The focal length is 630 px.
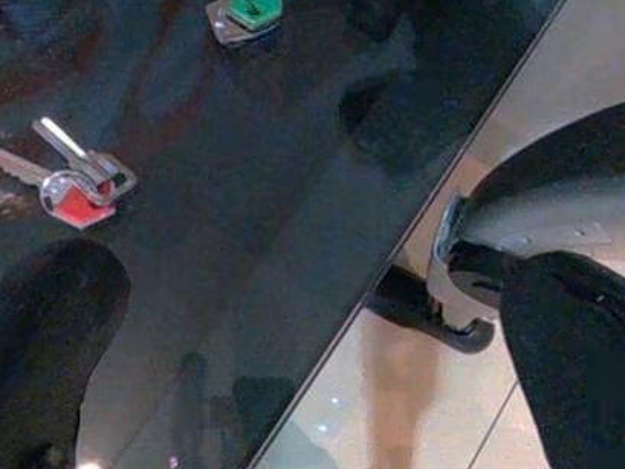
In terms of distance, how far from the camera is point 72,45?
234 millimetres

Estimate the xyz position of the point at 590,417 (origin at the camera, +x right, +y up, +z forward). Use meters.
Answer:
(0.035, -0.023, 0.083)

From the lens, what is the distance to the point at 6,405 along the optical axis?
2.42 inches

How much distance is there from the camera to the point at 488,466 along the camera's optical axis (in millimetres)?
809

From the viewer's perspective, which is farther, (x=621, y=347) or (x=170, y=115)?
(x=170, y=115)

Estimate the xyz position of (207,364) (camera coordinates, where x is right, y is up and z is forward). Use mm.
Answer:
(-37, -46, 218)

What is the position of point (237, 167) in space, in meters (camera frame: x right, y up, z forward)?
(-0.029, 0.025, 0.234)

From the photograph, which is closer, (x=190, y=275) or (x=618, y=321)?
(x=618, y=321)

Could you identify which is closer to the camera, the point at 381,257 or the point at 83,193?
the point at 83,193

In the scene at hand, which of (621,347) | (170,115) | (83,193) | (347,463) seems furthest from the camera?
(347,463)

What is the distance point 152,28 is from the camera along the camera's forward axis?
240 mm

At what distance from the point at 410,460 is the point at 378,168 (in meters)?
0.614

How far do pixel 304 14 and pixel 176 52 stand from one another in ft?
0.178

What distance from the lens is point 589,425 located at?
0.083 meters

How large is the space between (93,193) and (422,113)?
131 mm

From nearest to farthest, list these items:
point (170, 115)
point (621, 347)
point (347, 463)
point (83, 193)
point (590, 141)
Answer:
point (621, 347) < point (83, 193) < point (170, 115) < point (590, 141) < point (347, 463)

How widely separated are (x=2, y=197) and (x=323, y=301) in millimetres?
124

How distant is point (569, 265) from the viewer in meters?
0.094

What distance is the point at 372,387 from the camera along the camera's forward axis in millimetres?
784

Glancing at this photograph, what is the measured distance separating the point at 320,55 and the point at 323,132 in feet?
0.105

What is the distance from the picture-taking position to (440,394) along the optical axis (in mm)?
793

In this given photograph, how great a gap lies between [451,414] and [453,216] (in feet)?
1.267

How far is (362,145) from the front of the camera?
0.245 meters
